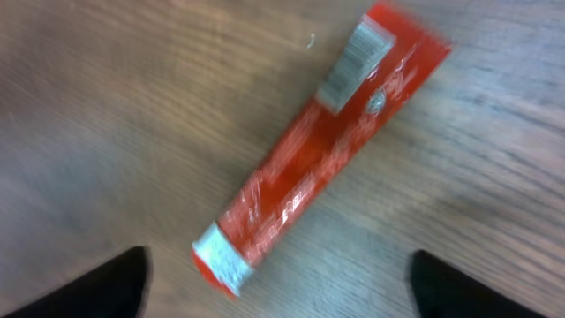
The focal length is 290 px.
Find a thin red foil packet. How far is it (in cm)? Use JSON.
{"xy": [393, 53], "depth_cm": 10.3}
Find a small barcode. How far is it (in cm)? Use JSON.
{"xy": [369, 45], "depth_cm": 10.5}
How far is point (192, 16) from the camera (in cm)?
13.8
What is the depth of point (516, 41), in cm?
9.8
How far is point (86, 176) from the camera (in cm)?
18.3
